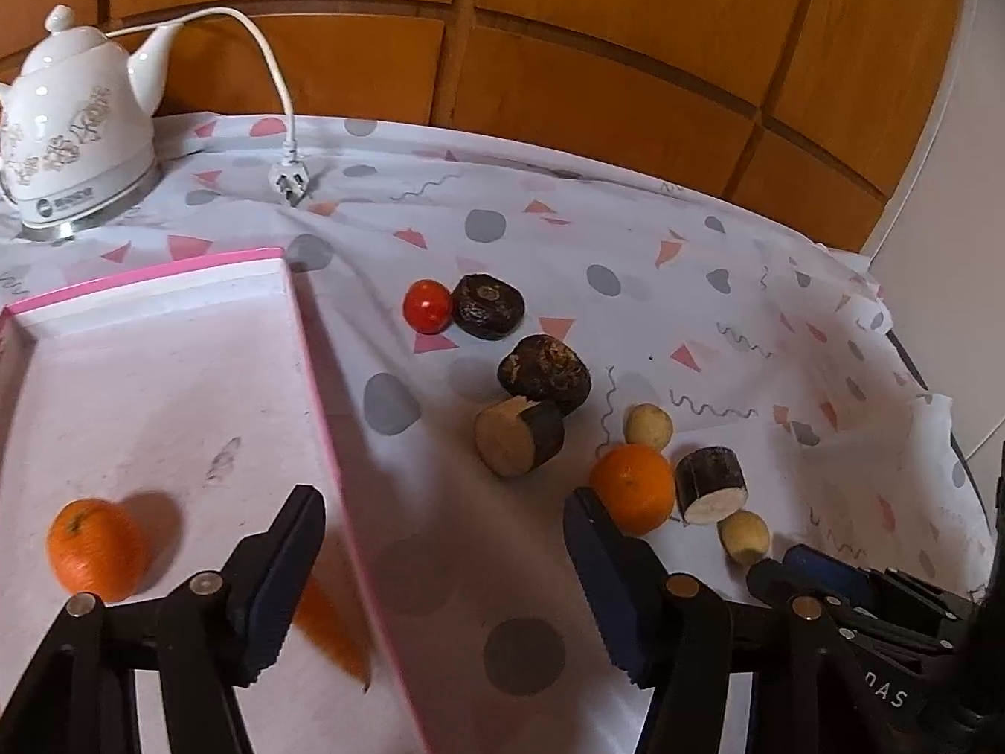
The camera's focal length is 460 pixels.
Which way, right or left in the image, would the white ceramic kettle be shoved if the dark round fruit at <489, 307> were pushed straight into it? left
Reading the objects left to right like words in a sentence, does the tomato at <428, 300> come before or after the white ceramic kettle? after
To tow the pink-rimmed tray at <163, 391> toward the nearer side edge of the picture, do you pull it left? yes
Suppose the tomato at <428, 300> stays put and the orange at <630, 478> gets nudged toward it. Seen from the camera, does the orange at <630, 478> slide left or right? left
